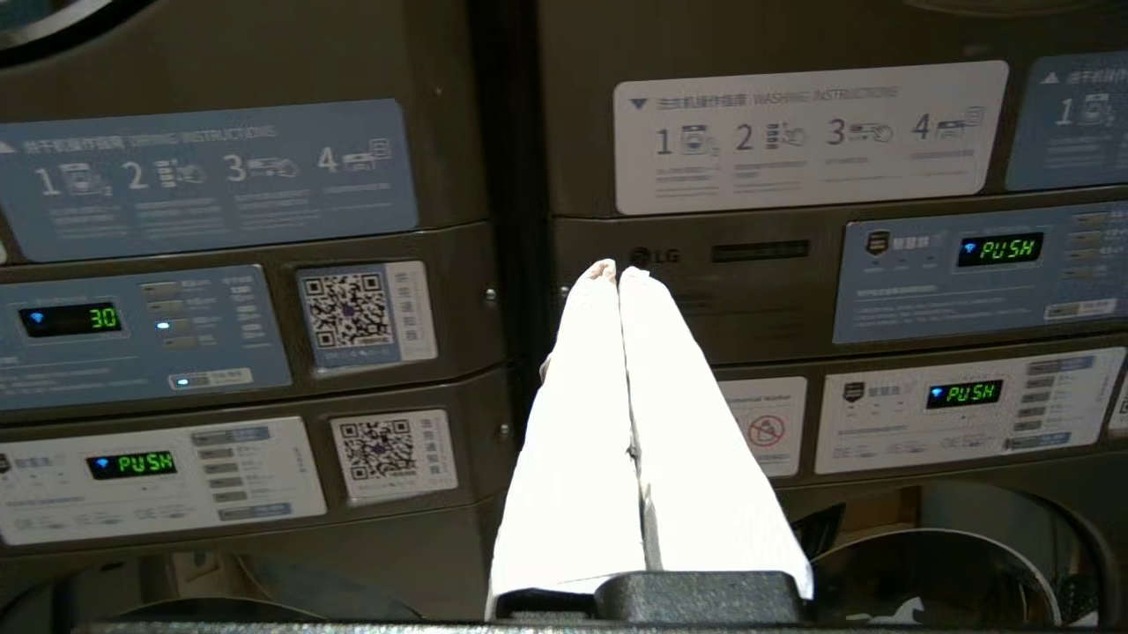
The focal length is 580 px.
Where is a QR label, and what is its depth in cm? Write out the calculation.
Pixel: (393, 446)
Edges: (341, 463), (450, 444)
Apparent size = √((450 − 341)² + (463 − 444)²) = 111 px
Real size ≈ 9.9 cm
Depth = focal length × real size / apparent size = 580 × 9.9 / 111 = 51.7 cm
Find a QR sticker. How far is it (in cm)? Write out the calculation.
Pixel: (346, 298)
Edges: (308, 314), (388, 306)
Apparent size = √((388 − 308)² + (314 − 306)²) = 80 px
Real size ≈ 6.4 cm
Depth = focal length × real size / apparent size = 580 × 6.4 / 80 = 46.4 cm
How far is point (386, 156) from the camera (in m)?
0.42
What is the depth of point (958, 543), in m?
0.61
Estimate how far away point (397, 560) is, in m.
0.57
